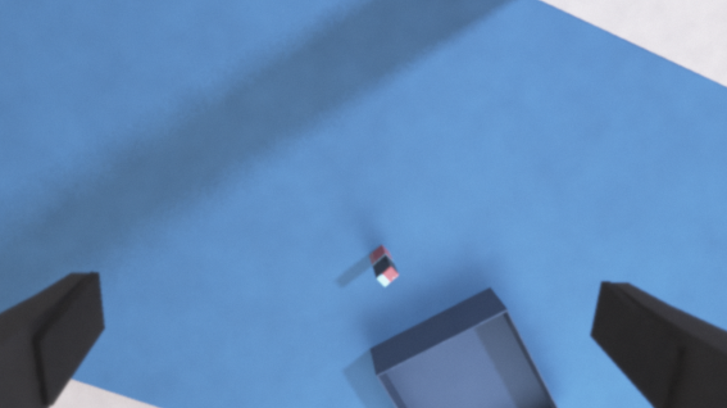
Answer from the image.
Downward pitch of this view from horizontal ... 71 deg
